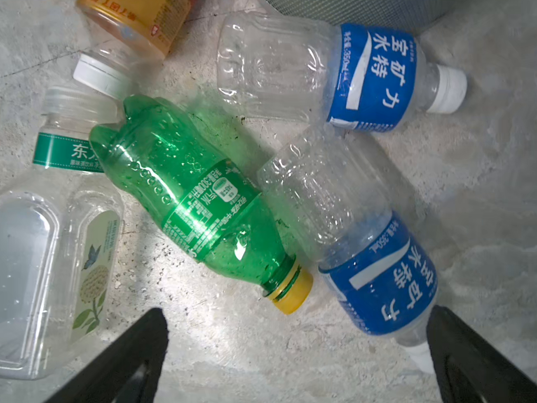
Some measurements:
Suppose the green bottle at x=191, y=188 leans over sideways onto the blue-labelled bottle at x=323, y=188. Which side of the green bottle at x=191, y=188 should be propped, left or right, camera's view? Right.
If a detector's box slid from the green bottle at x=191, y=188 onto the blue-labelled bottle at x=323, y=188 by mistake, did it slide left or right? Right.
